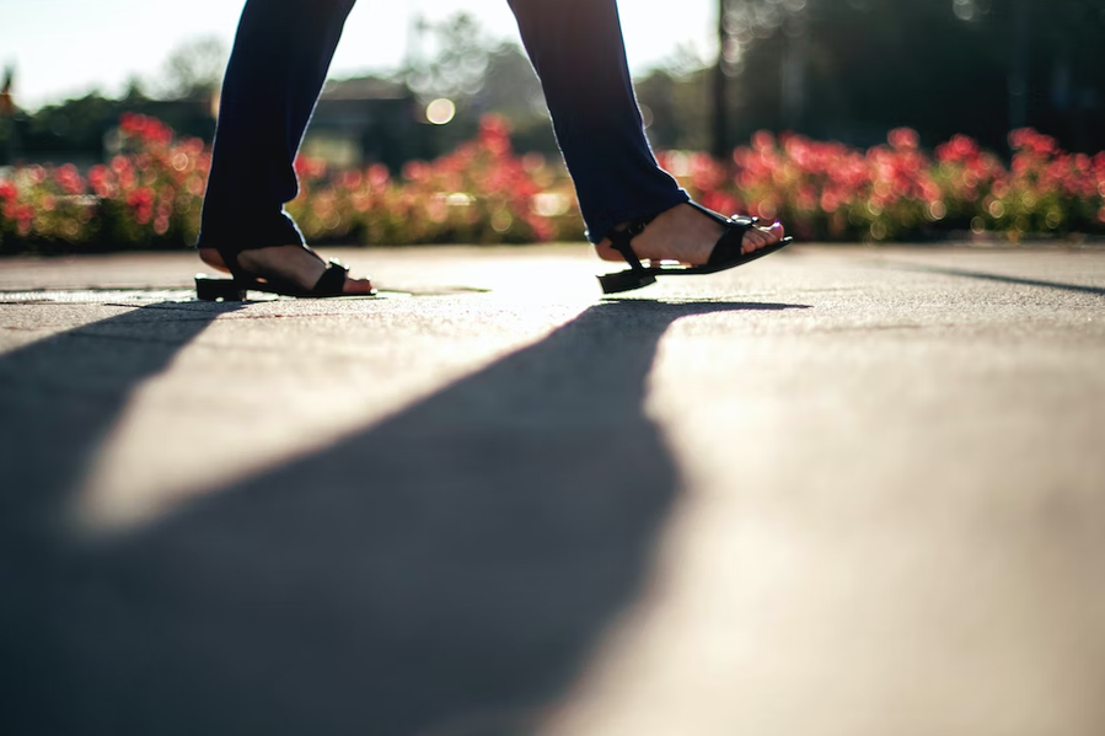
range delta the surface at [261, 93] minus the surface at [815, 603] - 0.77 meters
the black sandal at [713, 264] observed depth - 2.46 meters
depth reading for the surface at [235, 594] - 1.64 meters
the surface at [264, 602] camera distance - 1.64 meters
